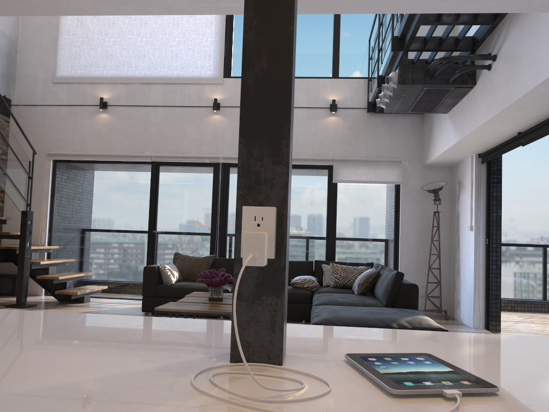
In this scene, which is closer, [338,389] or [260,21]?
[338,389]

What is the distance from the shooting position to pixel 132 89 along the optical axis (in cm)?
712

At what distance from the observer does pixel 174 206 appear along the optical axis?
7040mm

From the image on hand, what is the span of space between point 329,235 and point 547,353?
18.7 feet

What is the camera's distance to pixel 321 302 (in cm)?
461

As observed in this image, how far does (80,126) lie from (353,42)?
4239 mm

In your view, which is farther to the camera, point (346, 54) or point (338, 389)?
point (346, 54)

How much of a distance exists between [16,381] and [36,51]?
25.6ft

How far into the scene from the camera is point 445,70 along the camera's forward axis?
451cm

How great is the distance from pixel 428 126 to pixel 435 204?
1.07 meters

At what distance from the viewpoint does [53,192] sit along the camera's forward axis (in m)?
7.18

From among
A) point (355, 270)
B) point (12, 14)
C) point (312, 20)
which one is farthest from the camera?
point (312, 20)

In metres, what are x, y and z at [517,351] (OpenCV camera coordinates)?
(0.55, 0.32, 1.08)

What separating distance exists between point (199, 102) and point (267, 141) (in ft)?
20.9

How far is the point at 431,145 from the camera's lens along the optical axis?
6.16 metres

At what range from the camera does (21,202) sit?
6039 mm

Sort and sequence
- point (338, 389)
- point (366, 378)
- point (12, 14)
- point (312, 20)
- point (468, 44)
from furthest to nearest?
1. point (312, 20)
2. point (468, 44)
3. point (12, 14)
4. point (366, 378)
5. point (338, 389)

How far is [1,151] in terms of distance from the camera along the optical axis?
5640 mm

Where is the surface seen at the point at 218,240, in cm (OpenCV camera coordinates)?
(-81, 40, 690)

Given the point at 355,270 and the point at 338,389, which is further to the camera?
the point at 355,270

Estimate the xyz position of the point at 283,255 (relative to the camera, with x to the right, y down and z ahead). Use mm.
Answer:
(18, 79, 899)

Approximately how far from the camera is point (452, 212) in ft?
21.5

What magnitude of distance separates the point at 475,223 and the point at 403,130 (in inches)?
70.7
